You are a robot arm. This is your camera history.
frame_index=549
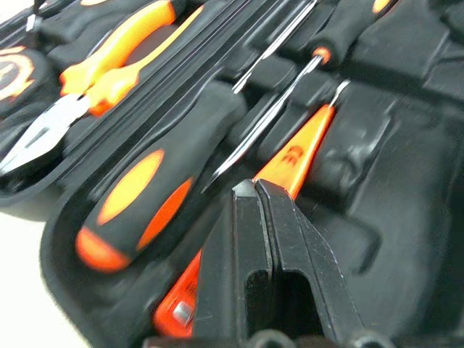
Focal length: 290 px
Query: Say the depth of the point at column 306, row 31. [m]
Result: 0.151 m.
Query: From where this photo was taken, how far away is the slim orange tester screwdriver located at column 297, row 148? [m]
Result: 0.110 m.
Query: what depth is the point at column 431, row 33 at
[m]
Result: 0.137 m.
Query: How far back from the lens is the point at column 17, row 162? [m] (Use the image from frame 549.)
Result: 0.119 m.
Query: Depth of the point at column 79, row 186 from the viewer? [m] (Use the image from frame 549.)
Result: 0.105 m.
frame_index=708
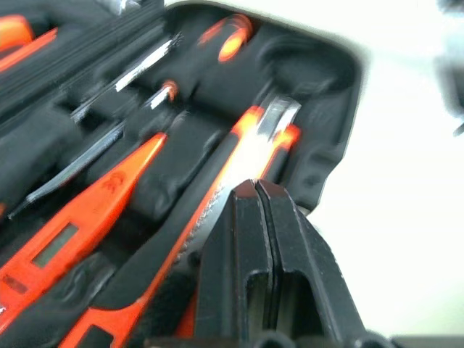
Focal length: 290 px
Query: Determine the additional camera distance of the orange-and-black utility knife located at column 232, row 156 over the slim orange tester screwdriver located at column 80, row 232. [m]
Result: 0.024 m.
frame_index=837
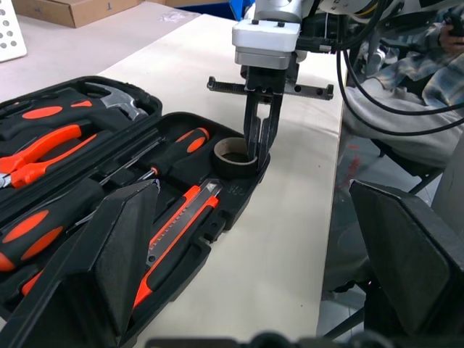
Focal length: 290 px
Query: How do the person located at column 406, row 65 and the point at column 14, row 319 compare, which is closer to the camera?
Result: The point at column 14, row 319.
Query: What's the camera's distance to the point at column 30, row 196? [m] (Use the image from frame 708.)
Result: 0.110 m.
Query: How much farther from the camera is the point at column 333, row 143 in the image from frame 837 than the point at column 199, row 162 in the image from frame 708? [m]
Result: 0.247 m.
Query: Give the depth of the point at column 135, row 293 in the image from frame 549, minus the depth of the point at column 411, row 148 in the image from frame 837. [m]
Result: -0.734 m.
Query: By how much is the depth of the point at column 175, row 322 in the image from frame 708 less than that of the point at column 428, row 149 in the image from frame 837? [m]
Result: 0.733 m.
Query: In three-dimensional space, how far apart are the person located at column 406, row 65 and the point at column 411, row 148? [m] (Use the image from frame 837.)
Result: 0.382 m.
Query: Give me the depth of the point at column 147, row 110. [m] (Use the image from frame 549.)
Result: 0.122 m.
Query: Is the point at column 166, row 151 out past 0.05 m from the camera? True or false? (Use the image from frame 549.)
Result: True.
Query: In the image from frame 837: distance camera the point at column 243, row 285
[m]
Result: 0.218 m.
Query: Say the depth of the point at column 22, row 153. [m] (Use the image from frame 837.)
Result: 0.253 m.
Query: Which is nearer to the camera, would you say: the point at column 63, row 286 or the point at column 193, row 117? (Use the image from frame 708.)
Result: The point at column 63, row 286.
